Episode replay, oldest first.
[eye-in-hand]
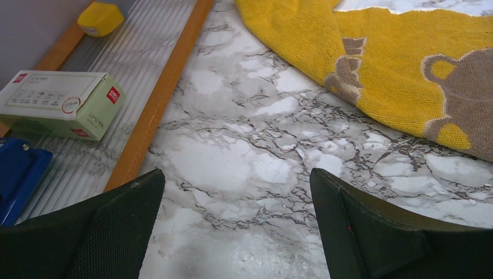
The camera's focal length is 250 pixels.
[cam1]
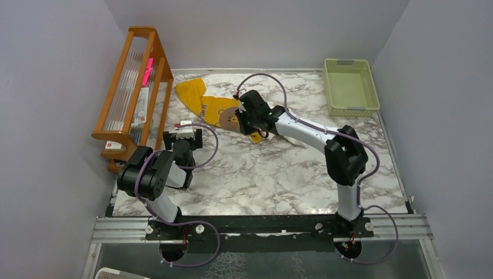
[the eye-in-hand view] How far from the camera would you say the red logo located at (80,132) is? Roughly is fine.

23 centimetres, roughly.

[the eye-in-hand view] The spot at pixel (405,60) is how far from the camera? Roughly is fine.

23 centimetres.

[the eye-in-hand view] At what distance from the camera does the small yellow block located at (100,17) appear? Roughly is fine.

32 centimetres, roughly.

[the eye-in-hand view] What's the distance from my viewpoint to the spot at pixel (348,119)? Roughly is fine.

Roughly 22 centimetres.

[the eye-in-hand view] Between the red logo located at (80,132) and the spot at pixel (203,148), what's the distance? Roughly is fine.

My estimate is 11 centimetres.

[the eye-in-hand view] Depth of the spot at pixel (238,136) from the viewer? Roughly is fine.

I'd say 23 centimetres.

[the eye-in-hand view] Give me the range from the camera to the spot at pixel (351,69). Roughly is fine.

Close to 23 centimetres.

